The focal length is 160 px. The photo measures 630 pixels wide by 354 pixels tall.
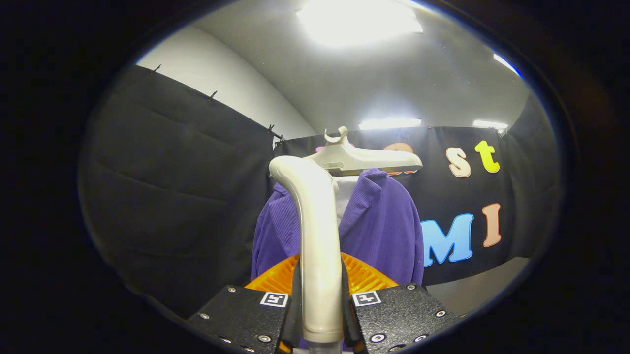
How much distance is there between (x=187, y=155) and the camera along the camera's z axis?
1.943ft

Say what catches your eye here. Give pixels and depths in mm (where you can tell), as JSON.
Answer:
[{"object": "garment steamer", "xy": [318, 231], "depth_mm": 114}, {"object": "purple corduroy jacket", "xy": [384, 226], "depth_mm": 250}, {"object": "pale floor strip", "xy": [477, 290]}, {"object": "collar", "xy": [366, 191], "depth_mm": 278}]

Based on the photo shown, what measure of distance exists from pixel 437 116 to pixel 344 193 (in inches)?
125.92

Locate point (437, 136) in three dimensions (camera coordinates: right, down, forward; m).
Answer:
(0.817, -0.377, 0.867)

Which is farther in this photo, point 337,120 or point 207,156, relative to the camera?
point 337,120

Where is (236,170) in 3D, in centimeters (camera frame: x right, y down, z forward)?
(-50.9, -9.0, 87.9)

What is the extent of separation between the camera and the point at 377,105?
2410mm

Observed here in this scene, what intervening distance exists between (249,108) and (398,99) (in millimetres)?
2293

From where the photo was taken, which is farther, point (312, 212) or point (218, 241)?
point (218, 241)

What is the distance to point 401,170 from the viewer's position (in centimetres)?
32.6

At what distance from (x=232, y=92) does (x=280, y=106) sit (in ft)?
3.431

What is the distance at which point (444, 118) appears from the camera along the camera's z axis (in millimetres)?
2150

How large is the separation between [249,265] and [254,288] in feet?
2.960

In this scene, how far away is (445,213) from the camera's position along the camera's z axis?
66.8 cm

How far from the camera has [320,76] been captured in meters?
1.934

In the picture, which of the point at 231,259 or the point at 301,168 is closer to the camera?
the point at 301,168

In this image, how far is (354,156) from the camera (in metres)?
0.357

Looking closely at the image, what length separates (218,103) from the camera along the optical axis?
0.807 m
